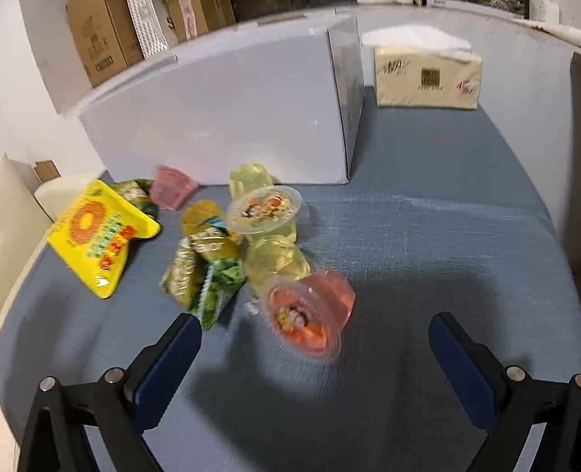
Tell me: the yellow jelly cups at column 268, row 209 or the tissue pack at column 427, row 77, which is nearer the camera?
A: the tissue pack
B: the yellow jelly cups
B: the yellow jelly cups
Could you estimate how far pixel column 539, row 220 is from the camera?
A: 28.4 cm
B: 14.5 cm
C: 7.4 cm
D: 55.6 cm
B: 14.5 cm
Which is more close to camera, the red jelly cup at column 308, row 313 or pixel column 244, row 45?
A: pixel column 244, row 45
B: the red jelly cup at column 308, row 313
B: the red jelly cup at column 308, row 313
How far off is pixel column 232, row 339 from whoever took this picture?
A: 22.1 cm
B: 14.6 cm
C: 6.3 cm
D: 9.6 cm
B: 14.6 cm
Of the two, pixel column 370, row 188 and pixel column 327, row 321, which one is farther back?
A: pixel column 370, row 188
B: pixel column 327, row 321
A: pixel column 370, row 188
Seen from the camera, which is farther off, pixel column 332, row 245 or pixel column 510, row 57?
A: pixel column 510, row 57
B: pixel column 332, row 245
A: pixel column 510, row 57
